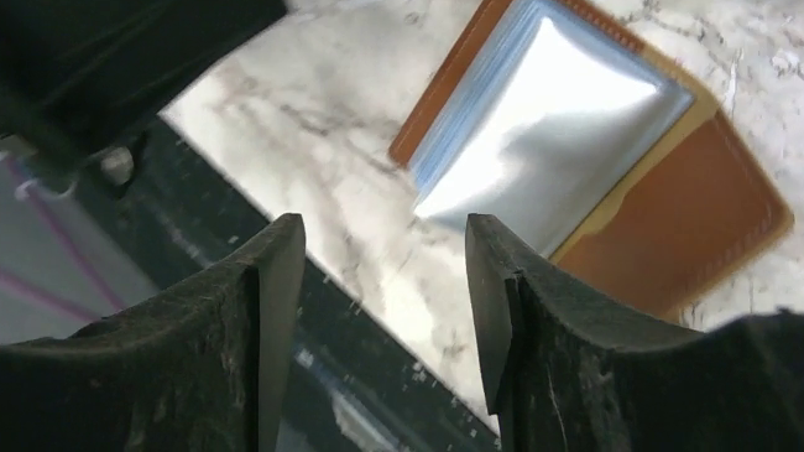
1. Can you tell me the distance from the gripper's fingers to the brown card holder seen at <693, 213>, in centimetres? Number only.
12.2
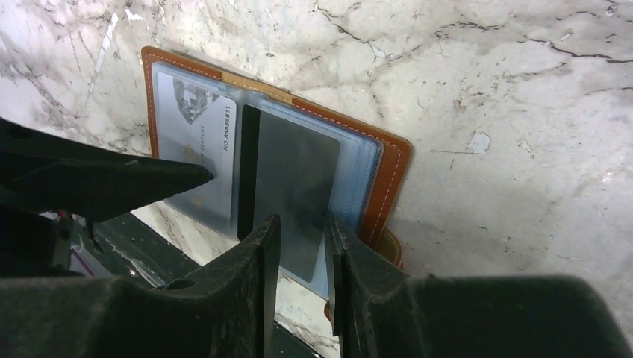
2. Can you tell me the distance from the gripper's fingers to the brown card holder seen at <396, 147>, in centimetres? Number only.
5.4
